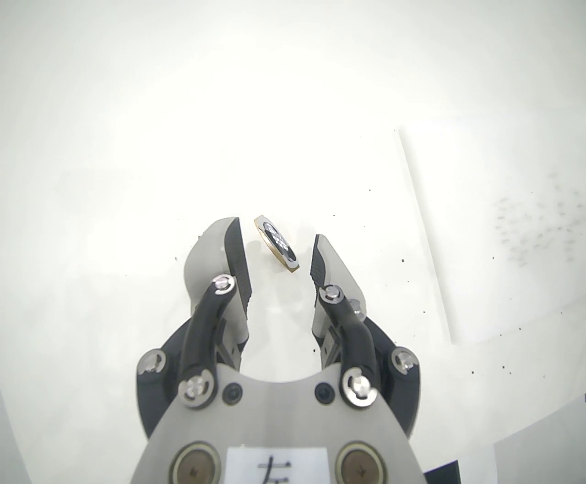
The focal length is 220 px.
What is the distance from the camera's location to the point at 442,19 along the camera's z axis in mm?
201

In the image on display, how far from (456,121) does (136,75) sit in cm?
29.3

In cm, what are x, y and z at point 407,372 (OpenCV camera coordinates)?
(4.1, 4.3, 7.0)

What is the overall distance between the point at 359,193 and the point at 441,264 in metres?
0.095

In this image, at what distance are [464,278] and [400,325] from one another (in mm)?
72

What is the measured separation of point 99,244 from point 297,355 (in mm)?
185

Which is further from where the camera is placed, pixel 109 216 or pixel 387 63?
pixel 387 63

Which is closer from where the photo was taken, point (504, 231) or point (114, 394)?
point (114, 394)

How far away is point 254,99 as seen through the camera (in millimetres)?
185

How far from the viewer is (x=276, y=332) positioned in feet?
0.582

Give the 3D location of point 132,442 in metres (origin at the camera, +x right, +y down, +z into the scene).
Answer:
(-0.127, 0.167, 0.167)

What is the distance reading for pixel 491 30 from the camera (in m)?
0.205

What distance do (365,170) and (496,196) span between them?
12.9 cm

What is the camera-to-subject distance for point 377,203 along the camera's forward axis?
18.7 cm

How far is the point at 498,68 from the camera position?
0.662 ft

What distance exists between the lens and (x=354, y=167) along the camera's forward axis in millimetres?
187

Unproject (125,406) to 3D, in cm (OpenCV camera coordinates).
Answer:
(-13.1, 13.5, 16.8)

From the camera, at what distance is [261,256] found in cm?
17.9

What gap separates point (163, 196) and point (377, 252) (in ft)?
0.605

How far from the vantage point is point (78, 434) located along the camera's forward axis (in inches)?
6.48
